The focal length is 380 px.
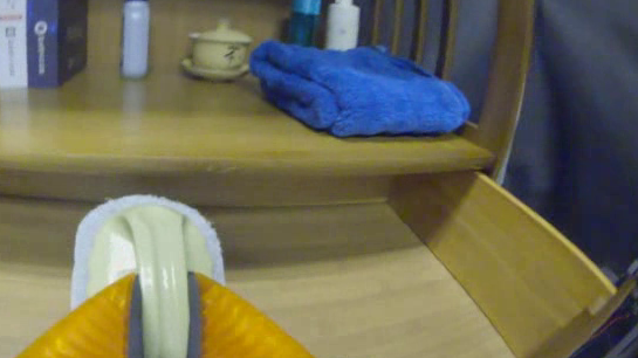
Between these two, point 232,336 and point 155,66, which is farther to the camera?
point 155,66

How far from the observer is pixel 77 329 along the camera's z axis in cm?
8.9

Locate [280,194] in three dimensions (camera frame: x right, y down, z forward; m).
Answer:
(-0.040, 0.019, 0.402)

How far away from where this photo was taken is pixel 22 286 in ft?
0.688

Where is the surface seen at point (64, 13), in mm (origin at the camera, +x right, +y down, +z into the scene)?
(-249, -198, 295)

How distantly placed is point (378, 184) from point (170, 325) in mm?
360

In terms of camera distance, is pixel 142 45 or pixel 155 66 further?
pixel 155 66

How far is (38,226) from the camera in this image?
27.3cm

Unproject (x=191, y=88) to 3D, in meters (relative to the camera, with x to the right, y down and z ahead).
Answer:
(-0.135, -0.113, 0.387)

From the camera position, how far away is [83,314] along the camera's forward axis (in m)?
0.098

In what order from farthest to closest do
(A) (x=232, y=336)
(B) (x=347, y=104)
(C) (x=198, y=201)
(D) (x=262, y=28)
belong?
(D) (x=262, y=28) > (C) (x=198, y=201) > (B) (x=347, y=104) > (A) (x=232, y=336)

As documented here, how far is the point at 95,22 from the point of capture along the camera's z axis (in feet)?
1.349

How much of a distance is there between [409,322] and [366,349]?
2.01 inches

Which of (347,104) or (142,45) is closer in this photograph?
(347,104)

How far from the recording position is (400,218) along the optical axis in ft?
1.454

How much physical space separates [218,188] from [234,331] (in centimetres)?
27.5

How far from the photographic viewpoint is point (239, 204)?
0.392m

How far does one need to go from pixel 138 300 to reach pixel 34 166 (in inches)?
5.17

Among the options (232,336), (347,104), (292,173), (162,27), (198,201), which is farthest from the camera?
(162,27)

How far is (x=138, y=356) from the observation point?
84mm

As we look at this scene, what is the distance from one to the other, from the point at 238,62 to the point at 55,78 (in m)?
0.213

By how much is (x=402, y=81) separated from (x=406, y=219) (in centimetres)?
18.0

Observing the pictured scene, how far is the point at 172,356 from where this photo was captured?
10.8 cm
